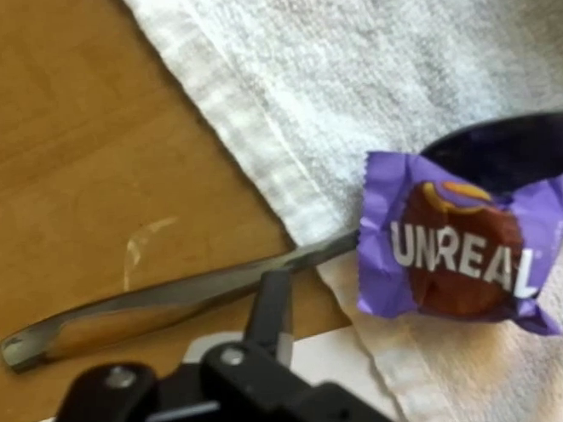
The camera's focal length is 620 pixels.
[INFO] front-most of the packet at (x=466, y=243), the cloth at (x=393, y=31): the packet
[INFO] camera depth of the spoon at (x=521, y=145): 15 cm
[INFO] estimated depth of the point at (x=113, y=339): 22 cm
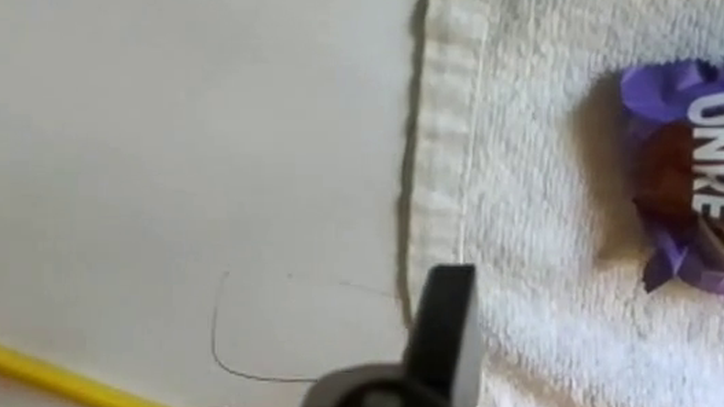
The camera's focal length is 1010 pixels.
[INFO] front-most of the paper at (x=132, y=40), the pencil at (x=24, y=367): the paper
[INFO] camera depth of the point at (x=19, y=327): 30 cm
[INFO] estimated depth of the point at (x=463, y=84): 25 cm
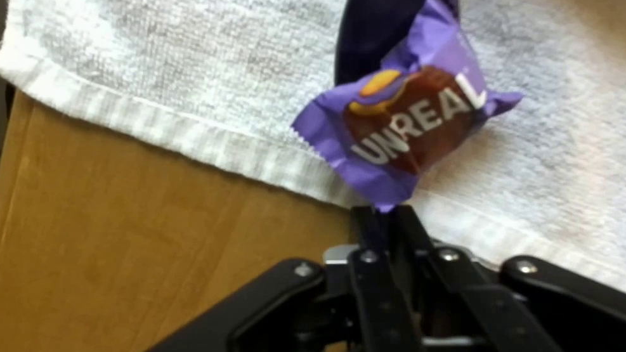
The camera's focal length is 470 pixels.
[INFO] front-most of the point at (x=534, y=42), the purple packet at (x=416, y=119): the purple packet at (x=416, y=119)
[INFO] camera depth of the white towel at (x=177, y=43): 16 cm
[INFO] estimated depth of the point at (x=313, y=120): 14 cm
